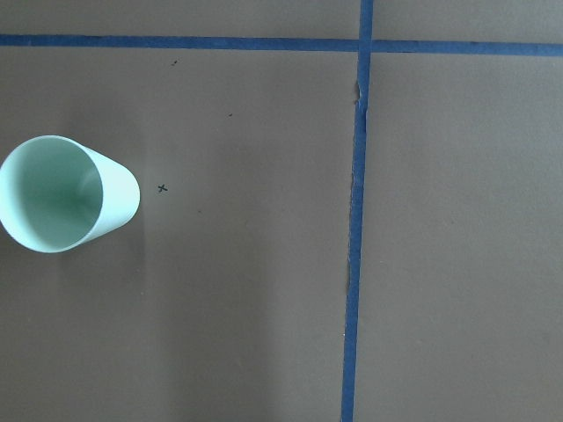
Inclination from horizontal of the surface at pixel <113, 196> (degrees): 83
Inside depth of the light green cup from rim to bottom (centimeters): 7.9
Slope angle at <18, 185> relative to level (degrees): 81
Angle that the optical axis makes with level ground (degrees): 86
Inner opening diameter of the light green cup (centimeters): 7.0
